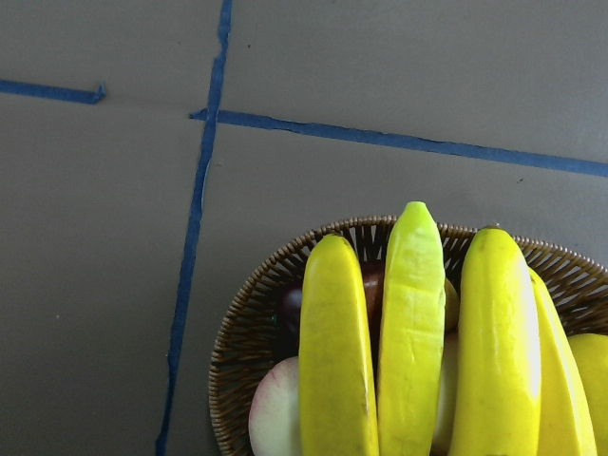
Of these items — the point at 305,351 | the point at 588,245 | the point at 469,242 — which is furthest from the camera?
the point at 588,245

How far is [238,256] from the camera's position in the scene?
0.34 metres

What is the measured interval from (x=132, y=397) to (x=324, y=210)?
0.681 feet

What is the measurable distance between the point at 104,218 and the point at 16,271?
0.08 meters

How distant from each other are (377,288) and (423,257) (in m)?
0.04

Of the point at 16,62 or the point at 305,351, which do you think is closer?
the point at 305,351

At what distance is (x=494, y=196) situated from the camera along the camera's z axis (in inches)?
13.22

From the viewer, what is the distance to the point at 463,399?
23.2cm

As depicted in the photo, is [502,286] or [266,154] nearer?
[502,286]

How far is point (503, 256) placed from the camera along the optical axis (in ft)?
0.82

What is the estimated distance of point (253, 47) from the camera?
0.34 m

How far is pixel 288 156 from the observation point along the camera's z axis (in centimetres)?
33.9

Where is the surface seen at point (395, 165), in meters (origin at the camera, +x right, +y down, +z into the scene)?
(0.069, -0.047, 0.337)

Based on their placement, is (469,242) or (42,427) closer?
(469,242)

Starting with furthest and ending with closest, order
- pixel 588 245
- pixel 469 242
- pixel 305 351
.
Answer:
pixel 588 245 > pixel 469 242 > pixel 305 351

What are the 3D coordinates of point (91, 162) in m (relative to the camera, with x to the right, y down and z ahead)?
(-0.167, -0.050, 0.342)

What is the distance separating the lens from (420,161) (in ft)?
1.11

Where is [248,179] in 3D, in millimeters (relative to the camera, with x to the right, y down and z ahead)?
(-44, -37, 340)

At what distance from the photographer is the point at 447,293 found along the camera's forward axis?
0.822 feet

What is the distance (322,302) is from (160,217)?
166mm

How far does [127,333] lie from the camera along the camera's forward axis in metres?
0.34

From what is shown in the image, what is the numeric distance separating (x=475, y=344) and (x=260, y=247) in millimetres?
169

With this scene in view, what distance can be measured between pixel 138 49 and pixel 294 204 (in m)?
0.17
